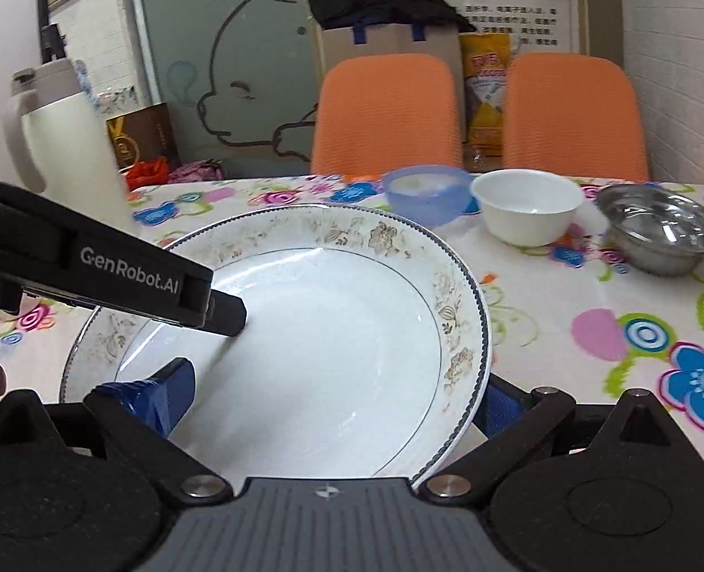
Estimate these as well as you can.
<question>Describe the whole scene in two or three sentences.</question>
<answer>A black gripper holds a white plate with a patterned rim over a table covered in a colourful floral cloth. Three bowls, one translucent blue, one white and one shiny metal, sit further back on the table, with a pale jug at the left. Behind the table are two orange chairs, a yellow bag and a panel with a cartoon outline drawn on it.</answer>
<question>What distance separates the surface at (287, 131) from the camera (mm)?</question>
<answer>1595</answer>
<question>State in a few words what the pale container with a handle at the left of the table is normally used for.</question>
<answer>Holding and pouring drinks</answer>
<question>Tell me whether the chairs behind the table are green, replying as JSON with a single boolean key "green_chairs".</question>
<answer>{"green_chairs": false}</answer>
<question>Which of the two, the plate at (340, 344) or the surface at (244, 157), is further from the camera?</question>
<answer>surface at (244, 157)</answer>
